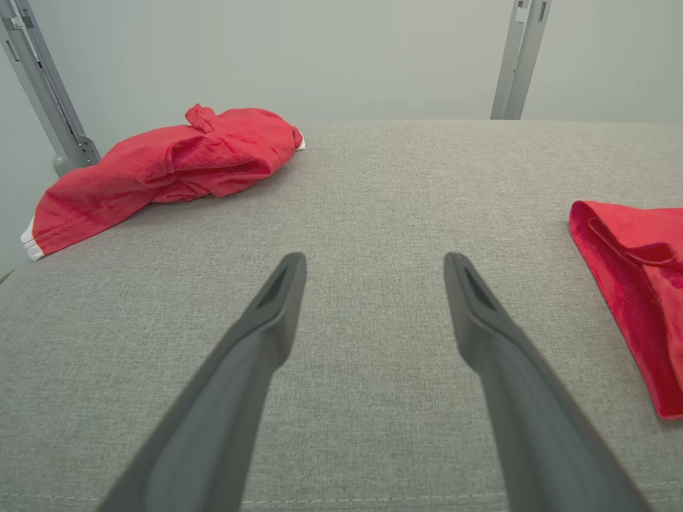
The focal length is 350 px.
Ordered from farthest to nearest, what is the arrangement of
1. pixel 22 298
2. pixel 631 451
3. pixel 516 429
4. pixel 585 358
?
pixel 22 298 → pixel 585 358 → pixel 631 451 → pixel 516 429

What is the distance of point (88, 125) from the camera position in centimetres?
83.4

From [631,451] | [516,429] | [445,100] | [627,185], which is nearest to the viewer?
[516,429]

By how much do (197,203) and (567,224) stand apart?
0.328 metres

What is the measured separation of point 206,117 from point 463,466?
0.354 meters

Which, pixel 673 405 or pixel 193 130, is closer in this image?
pixel 673 405

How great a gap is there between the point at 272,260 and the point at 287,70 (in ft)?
2.073

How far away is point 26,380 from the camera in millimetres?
212

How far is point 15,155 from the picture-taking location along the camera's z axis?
0.631 meters

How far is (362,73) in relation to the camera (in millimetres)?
742

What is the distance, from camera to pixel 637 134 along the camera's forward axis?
434mm

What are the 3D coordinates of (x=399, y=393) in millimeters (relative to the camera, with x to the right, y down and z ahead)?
(33, 78, 197)

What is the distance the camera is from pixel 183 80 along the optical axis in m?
0.764

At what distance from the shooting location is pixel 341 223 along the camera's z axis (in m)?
0.293

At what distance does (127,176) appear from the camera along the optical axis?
10.84 inches

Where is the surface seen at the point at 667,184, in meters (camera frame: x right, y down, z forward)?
(0.326, -0.071, 0.320)

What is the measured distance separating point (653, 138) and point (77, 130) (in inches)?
43.58

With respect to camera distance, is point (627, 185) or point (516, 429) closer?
point (516, 429)

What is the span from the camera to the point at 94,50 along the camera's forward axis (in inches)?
28.58

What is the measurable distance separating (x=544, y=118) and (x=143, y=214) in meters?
0.857

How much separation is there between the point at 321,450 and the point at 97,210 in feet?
0.904

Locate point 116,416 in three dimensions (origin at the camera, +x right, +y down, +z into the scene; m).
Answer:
(-0.125, 0.089, 0.197)
